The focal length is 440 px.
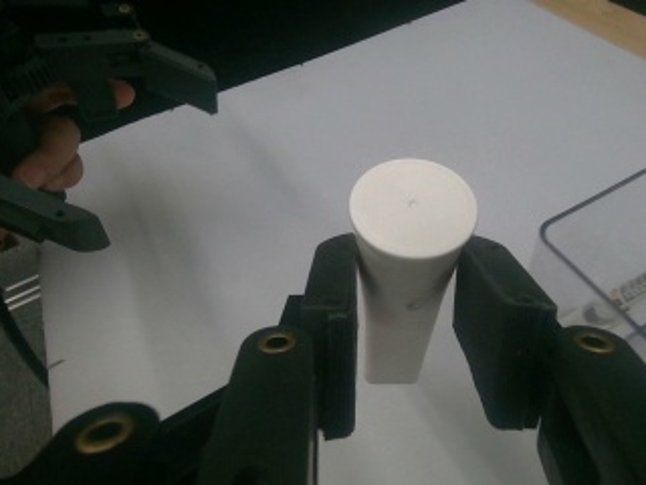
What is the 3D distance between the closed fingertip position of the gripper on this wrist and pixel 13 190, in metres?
0.15

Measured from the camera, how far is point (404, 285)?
0.09 metres

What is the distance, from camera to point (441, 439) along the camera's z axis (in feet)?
0.66

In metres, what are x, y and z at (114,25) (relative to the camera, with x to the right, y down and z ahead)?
(-0.103, -0.108, 0.225)

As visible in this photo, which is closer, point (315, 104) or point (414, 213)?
point (414, 213)

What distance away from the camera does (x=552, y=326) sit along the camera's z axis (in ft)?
0.22

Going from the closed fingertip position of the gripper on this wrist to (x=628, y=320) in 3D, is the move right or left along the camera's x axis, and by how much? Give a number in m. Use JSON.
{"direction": "right", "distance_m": 0.070}

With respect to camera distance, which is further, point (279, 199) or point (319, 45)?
point (319, 45)

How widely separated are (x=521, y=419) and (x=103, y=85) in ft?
0.78

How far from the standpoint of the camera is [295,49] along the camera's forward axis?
0.46m

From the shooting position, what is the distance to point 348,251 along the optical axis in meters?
0.09

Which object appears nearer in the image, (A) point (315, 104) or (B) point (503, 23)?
(A) point (315, 104)

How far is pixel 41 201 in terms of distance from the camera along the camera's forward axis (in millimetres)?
176

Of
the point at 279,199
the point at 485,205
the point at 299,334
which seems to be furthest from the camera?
the point at 279,199

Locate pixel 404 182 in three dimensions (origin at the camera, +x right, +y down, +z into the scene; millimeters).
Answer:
(17, -12, 88)

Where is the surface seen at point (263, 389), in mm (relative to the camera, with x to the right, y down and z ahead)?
(-7, 19, 56)

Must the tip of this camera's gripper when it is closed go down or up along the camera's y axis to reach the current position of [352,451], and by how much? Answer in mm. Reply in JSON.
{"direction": "down", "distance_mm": 92}

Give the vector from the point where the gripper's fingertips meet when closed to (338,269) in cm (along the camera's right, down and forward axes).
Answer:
(-1.5, -0.1, -3.0)

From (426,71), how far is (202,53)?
24.9 centimetres

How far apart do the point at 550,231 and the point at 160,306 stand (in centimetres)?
22.1

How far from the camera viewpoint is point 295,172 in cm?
32.9

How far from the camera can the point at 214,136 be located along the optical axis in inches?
14.56

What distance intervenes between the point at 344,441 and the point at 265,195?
0.18 meters

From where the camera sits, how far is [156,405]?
23.5cm

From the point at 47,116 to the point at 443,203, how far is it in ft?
0.77

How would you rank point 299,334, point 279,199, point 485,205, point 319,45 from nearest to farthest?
point 299,334
point 485,205
point 279,199
point 319,45

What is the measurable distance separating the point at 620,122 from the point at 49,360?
0.42 meters
